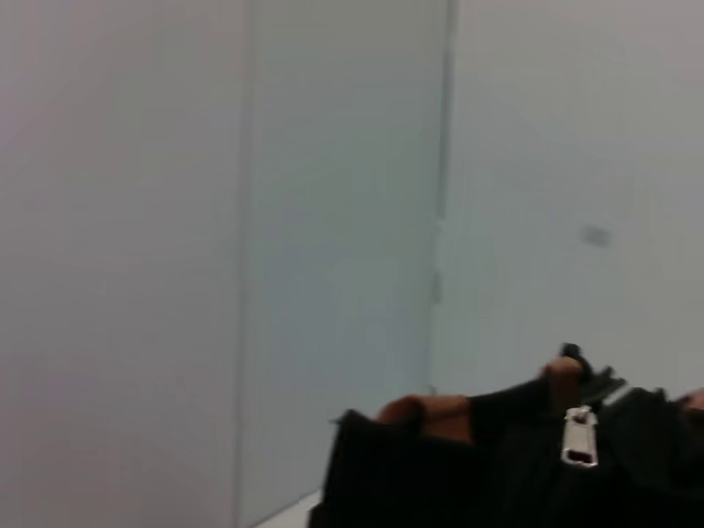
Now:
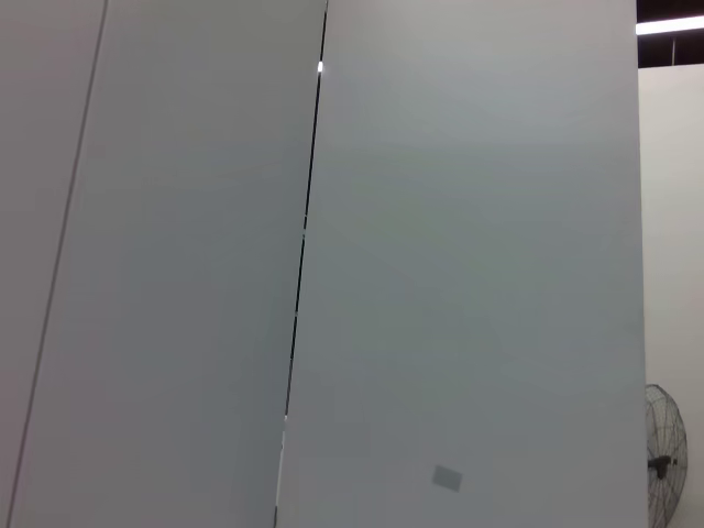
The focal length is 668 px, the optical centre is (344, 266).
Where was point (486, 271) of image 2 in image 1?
[636, 32]
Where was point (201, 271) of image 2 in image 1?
[356, 65]
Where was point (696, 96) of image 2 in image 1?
out of view
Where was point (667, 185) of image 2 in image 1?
out of view
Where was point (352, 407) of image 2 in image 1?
[502, 182]
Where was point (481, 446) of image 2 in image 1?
[629, 204]
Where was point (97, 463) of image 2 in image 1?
[296, 228]
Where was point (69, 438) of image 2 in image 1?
[274, 208]
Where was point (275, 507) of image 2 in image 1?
[438, 272]
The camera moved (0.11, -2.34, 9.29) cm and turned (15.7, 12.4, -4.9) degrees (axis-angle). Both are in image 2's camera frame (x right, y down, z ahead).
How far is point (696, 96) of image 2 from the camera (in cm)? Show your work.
Match in image 1: out of view, so can't triangulate
Depth by eye ≈ 272.1 cm
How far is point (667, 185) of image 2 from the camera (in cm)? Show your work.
Match in image 1: out of view, so can't triangulate
Depth by eye ≈ 262.3 cm
